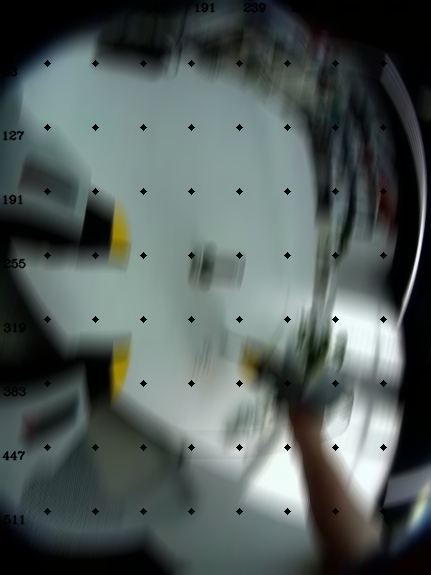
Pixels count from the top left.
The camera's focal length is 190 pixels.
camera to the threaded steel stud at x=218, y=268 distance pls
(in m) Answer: 0.236
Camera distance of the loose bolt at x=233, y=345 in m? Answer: 0.349
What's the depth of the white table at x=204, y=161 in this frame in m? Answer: 0.223
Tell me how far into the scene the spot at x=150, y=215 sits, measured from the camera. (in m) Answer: 0.187
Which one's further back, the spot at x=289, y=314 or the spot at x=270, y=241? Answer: spot at x=289, y=314
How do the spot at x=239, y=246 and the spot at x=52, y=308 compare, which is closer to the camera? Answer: spot at x=52, y=308
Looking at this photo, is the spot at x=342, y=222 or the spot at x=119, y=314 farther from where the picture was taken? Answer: spot at x=342, y=222
